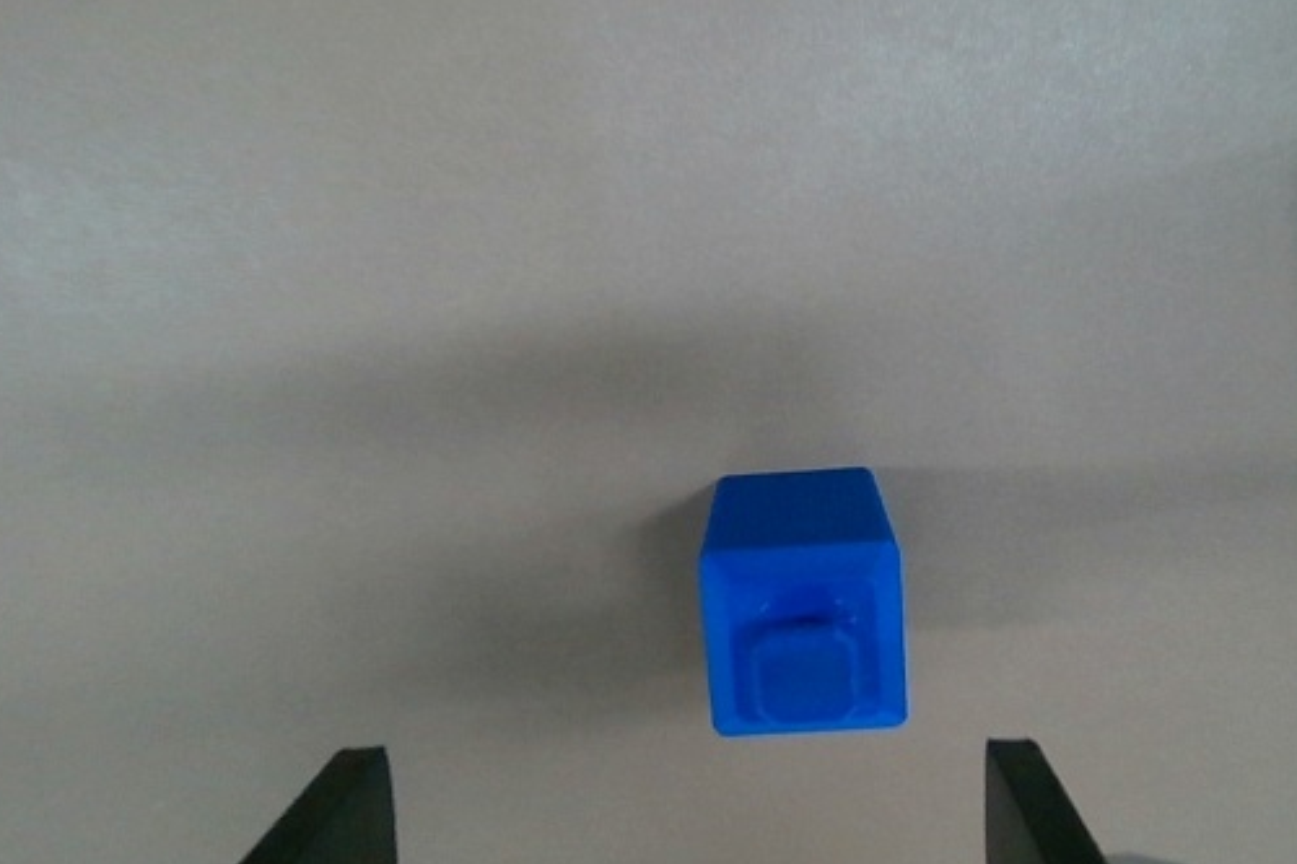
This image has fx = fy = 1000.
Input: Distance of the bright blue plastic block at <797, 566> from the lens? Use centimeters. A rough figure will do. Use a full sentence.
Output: The camera sees the bright blue plastic block at <797, 566> at a depth of 22 centimeters.
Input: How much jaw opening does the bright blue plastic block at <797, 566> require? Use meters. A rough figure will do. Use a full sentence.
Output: The span of the bright blue plastic block at <797, 566> from edge to edge is 0.04 meters.
